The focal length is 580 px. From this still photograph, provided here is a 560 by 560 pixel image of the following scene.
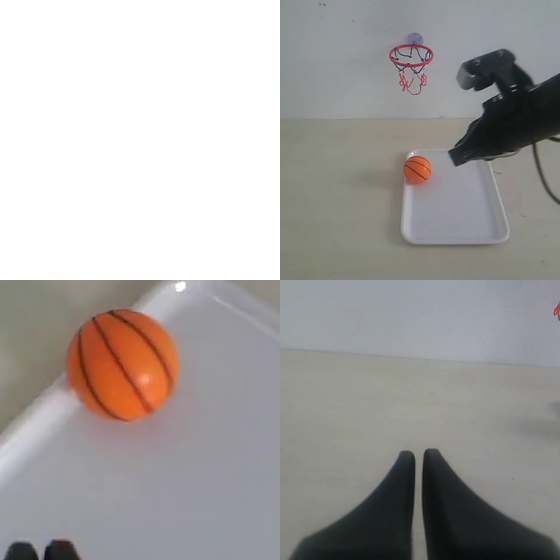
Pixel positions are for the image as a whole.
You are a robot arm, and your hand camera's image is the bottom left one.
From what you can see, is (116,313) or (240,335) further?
(240,335)

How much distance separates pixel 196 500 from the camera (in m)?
0.31

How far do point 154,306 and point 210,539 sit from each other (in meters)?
0.14

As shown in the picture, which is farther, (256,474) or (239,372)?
(239,372)

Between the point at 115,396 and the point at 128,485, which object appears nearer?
the point at 115,396

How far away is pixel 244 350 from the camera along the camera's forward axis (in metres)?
0.35

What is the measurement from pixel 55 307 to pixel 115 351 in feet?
0.31

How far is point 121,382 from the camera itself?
11.22 inches

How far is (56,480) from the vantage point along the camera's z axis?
1.018 ft

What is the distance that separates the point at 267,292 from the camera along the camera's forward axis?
0.38 meters

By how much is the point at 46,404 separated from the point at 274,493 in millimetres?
130

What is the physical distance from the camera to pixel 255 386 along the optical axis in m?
0.34

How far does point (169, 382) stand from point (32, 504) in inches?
3.78

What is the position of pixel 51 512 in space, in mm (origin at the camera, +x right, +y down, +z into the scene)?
(-47, 49, 303)

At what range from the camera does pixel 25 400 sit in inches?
13.02

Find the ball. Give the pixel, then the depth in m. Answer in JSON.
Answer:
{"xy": [124, 365], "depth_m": 0.283}

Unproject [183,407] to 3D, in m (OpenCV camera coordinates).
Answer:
(0.024, -0.007, 0.336)

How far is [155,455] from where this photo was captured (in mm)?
321
